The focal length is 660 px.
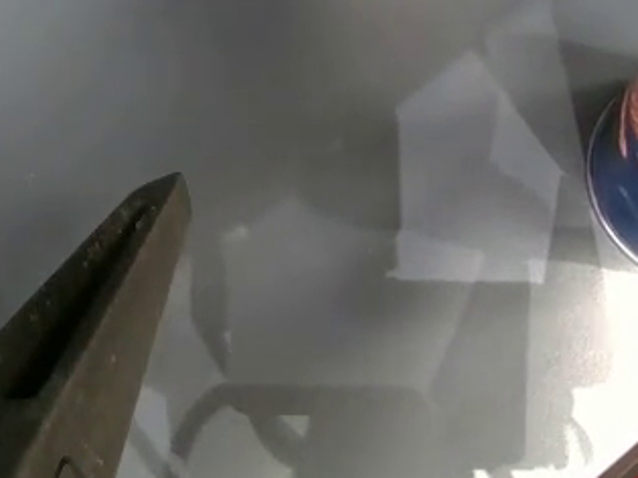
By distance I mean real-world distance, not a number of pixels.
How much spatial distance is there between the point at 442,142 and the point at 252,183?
0.059 metres

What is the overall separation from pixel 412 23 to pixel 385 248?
2.86 inches

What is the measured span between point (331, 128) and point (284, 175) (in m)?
0.020

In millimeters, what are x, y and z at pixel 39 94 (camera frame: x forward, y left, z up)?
(223, 89, 47)

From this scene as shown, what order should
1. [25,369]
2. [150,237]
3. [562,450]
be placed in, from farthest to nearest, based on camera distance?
[562,450]
[150,237]
[25,369]

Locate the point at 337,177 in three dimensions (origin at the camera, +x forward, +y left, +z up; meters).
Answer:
(0.200, -0.006, 0.019)

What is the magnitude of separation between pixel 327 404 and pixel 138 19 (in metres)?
0.137

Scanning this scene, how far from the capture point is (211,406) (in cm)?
19.5

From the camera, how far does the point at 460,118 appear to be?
19.8 centimetres

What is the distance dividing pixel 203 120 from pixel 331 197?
0.048m

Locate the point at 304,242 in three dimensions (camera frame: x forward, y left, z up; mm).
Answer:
(198, 3, -1)

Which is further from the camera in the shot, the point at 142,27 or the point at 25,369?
the point at 142,27

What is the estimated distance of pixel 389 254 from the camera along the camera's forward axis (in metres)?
0.194

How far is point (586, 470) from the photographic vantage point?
0.177m

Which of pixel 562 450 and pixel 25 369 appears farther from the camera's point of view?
pixel 562 450

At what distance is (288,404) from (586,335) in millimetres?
87

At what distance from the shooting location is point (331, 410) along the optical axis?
0.189 metres

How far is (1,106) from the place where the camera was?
0.224 metres

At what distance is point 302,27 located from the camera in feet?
0.698

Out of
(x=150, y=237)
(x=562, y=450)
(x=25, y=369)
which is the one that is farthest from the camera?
(x=562, y=450)

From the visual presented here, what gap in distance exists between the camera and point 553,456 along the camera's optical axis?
178 mm

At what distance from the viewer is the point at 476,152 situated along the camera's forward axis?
0.196 m

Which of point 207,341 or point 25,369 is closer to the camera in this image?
point 25,369
